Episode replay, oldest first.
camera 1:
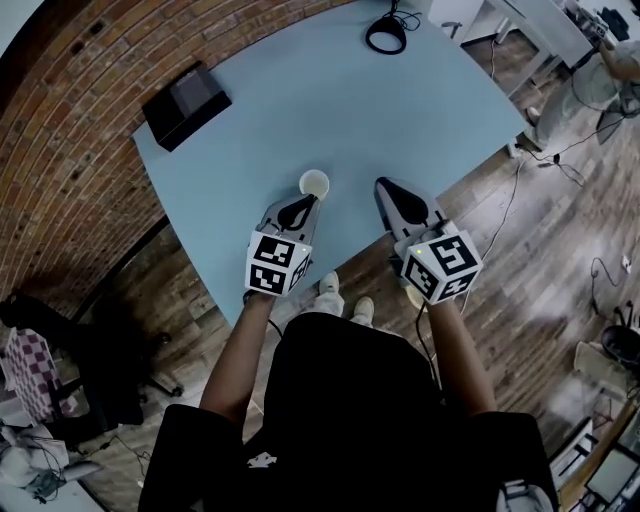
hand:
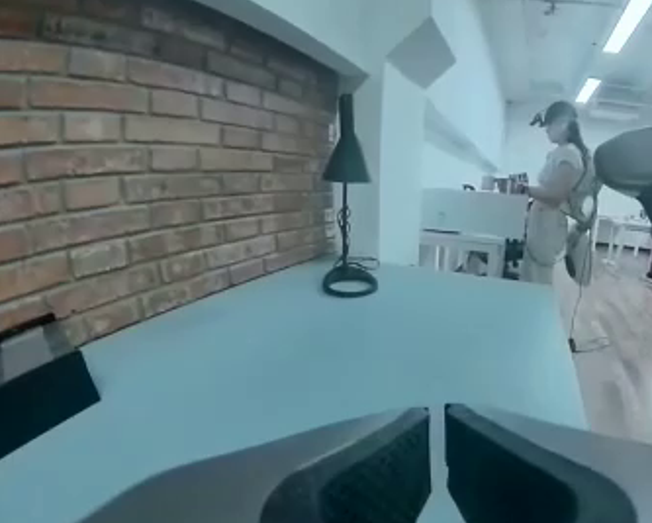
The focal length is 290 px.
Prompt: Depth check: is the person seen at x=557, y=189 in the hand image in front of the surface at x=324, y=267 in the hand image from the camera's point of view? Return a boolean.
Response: False

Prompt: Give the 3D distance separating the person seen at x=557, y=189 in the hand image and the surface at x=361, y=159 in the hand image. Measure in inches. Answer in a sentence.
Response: It comes to 45.7 inches.

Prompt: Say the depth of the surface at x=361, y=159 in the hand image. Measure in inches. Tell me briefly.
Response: 27.8 inches.

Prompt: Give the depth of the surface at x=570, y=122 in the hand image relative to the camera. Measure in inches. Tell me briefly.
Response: Estimated at 44.2 inches.

